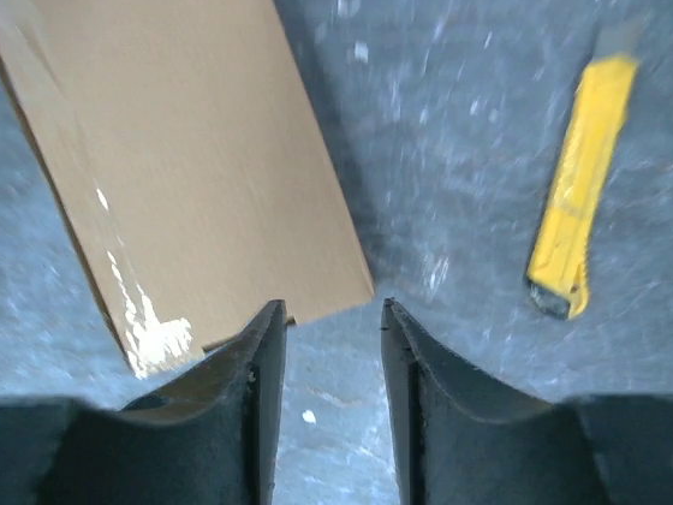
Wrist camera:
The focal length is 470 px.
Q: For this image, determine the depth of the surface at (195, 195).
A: 0.23 m
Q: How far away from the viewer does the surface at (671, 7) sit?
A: 0.22 m
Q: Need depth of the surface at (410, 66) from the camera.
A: 0.24 m
